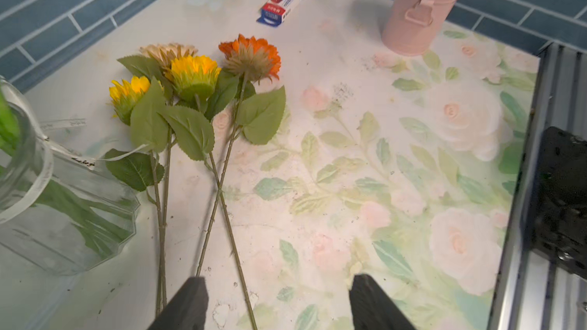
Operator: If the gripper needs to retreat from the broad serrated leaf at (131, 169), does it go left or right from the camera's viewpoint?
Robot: right
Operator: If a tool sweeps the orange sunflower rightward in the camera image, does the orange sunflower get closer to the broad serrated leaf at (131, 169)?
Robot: no
